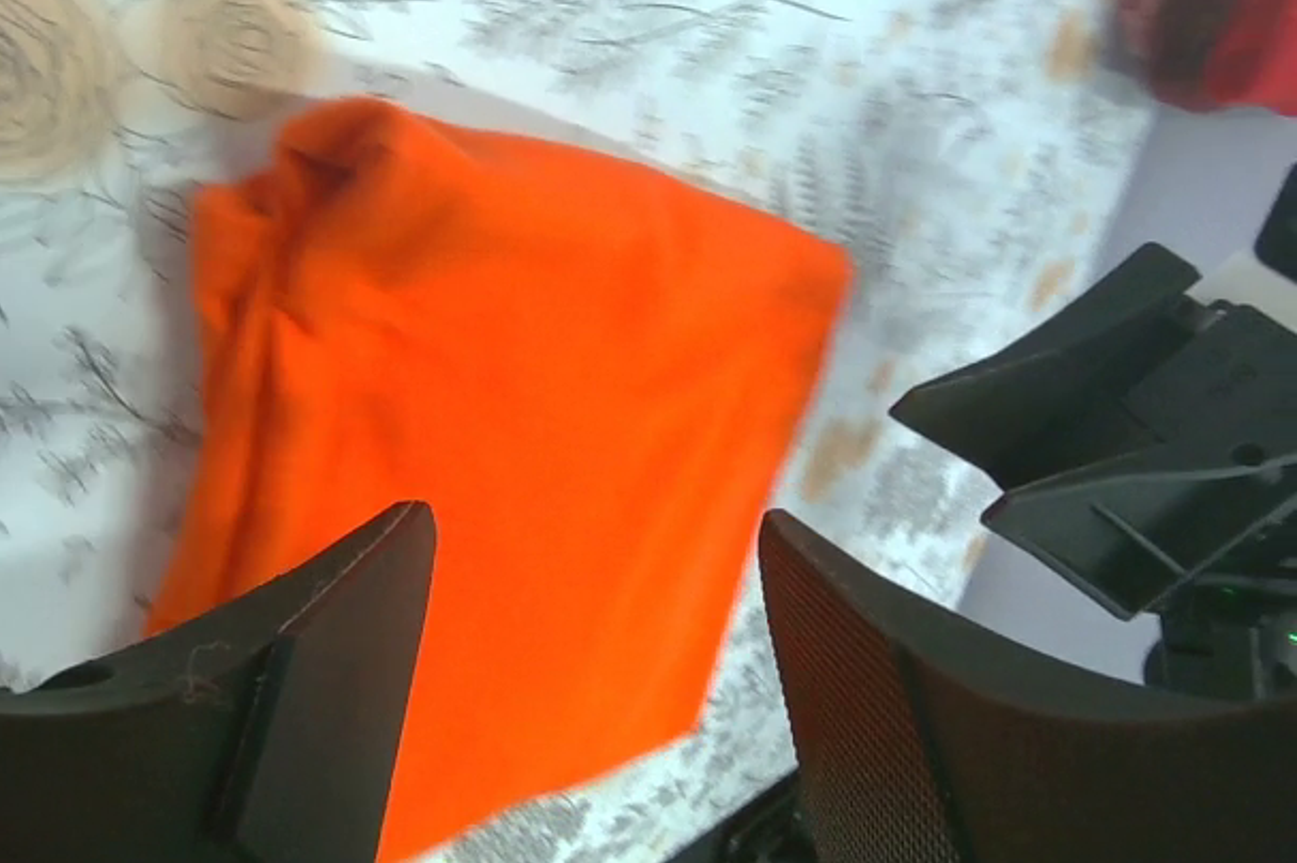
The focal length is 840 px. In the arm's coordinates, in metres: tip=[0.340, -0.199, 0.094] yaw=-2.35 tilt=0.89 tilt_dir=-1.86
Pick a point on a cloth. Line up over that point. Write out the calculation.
Cloth: at (550, 340)
Going straight down, the gripper lands at: (388, 412)
Gap right in the picture: about 0.047 m
Gap up in the picture: about 0.004 m
Picture right, in the arm's axes = (cos(yaw), sin(yaw)) = (cos(-2.35), sin(-2.35)) = (-0.703, -0.711)
Picture up, in the arm's axes = (-sin(yaw), cos(yaw)) = (0.711, -0.703)
Move = gap right * picture right + gap up * picture up = 0.047 * (-0.703, -0.711) + 0.004 * (0.711, -0.703) = (-0.030, -0.036) m
Target = tip + move = (0.340, -0.199) + (-0.030, -0.036) = (0.310, -0.235) m
Length of the move = sqrt((-0.030)^2 + (-0.036)^2) = 0.047 m
Lined up before the move (within 0.02 m)? 0.047 >= 0.02, so no
